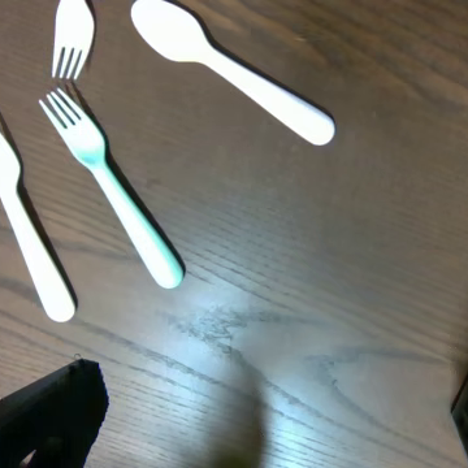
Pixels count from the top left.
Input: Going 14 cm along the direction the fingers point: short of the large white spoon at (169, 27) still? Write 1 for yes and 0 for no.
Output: 1
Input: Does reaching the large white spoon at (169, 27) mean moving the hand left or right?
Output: left
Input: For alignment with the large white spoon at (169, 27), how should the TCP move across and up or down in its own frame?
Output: left: 8.7 cm, up: 7.3 cm
